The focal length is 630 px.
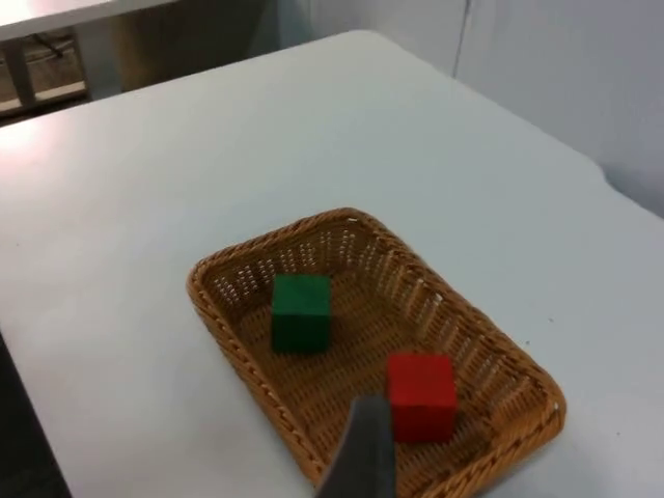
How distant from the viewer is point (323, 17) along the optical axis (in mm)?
1165

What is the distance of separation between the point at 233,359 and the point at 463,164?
0.44 metres

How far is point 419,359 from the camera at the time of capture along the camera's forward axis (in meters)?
0.49

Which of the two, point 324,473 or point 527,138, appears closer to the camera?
point 324,473

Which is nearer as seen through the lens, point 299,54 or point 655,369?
point 655,369

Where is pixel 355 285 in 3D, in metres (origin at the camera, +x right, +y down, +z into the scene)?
(0.024, 0.018, 0.619)

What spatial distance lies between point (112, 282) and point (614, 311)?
1.612 feet

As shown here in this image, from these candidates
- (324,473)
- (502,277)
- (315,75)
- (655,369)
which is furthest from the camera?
(315,75)

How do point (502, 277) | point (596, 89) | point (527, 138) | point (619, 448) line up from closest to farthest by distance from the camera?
point (619, 448)
point (502, 277)
point (596, 89)
point (527, 138)

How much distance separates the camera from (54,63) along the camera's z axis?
2.47 metres

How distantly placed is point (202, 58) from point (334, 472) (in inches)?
56.99

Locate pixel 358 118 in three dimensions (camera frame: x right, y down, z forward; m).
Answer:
(0.038, -0.204, 0.869)

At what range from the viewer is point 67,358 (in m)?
0.55

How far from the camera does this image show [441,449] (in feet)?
1.62

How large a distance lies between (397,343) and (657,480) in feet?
0.75

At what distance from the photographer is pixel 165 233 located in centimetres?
67.9

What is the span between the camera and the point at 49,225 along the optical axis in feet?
2.23

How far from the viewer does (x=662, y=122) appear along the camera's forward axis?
0.72 m

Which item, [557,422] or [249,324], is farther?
[249,324]

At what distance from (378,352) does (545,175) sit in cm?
36.9

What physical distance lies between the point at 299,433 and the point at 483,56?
2.146 feet

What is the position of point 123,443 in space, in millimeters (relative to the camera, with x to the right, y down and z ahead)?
(-161, 138, 497)

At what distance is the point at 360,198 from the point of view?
73.8 centimetres
